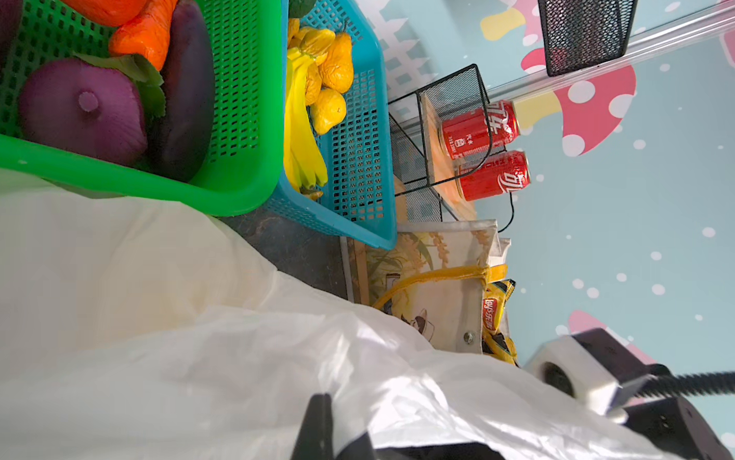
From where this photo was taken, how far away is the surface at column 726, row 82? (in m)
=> Somewhere near 0.690 m.
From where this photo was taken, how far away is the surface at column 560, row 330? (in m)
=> Somewhere near 0.751 m.
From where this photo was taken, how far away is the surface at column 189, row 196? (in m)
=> Somewhere near 0.214 m.
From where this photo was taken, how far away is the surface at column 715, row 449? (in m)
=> Somewhere near 0.240 m.
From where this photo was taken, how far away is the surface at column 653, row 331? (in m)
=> Somewhere near 0.689 m.
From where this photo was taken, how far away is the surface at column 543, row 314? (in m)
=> Somewhere near 0.770 m.
